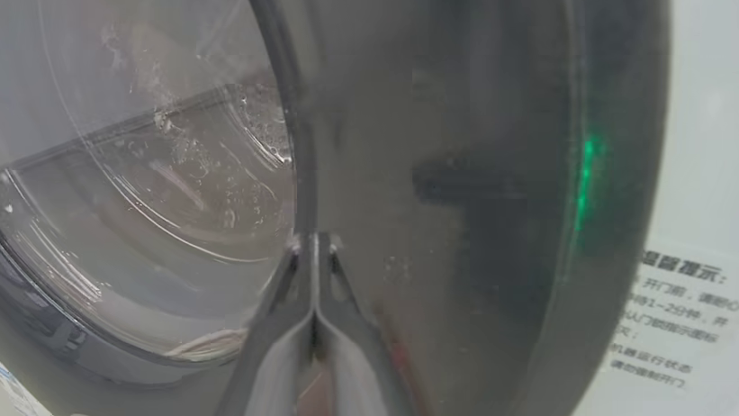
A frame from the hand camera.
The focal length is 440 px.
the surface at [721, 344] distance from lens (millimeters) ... 146
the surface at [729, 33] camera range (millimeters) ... 120
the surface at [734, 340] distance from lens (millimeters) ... 144
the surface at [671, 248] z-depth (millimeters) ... 141
